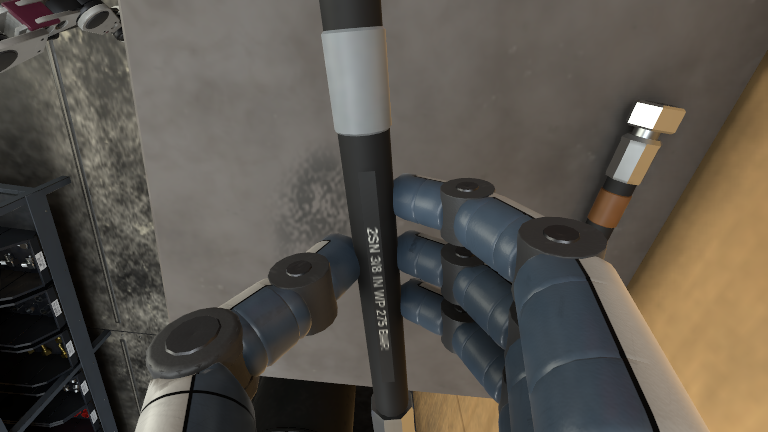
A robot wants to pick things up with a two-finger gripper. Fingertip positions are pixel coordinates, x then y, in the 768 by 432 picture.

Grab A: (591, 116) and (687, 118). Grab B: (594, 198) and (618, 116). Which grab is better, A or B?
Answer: A

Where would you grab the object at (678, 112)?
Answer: [[630, 140], [652, 83]]

